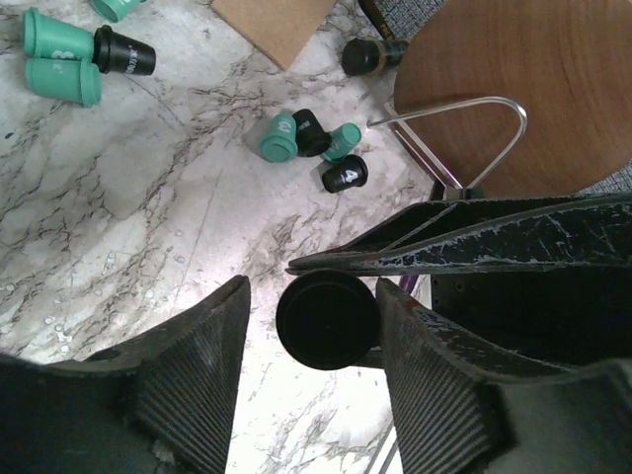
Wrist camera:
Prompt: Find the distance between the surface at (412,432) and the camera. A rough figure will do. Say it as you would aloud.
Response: nine centimetres

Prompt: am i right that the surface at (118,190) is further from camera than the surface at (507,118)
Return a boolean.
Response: false

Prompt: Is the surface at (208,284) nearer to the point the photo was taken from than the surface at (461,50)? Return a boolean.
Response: true

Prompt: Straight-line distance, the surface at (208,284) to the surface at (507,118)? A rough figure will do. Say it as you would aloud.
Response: thirty-four centimetres

